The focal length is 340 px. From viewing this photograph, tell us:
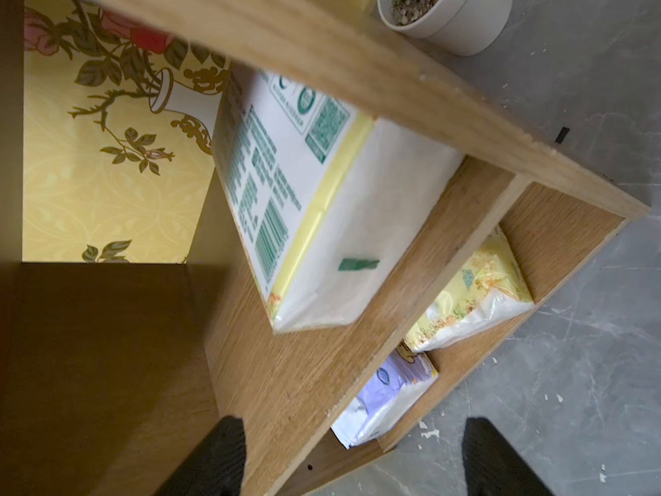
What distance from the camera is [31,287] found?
32.0cm

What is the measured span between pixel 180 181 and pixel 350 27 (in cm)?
59.7

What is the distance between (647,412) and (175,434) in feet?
1.119

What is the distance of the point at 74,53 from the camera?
1.330 feet

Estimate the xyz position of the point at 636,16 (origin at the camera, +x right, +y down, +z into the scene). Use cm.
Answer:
(21.2, -15.0, 22.2)

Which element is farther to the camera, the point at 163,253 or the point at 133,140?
the point at 163,253

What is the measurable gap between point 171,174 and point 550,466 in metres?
0.599

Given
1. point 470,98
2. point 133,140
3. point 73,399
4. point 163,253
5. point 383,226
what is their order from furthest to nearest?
point 163,253
point 133,140
point 73,399
point 383,226
point 470,98

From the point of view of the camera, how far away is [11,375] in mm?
269

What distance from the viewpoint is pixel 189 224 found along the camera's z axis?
2.234 ft

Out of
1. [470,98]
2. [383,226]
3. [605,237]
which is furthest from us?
[605,237]

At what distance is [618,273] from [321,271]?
0.223 meters

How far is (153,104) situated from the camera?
1.572ft

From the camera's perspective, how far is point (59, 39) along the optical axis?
15.40 inches

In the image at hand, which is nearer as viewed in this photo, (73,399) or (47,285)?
(73,399)

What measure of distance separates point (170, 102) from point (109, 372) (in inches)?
13.47

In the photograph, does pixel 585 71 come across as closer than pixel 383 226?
No

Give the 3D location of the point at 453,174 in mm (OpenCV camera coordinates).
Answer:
(50, -27, 135)

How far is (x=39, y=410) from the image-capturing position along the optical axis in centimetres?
26.2

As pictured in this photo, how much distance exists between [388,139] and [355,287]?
6.6cm

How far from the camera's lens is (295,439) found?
219mm

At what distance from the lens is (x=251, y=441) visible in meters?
0.267

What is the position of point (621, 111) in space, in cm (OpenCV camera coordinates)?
(20.4, -8.9, 22.7)
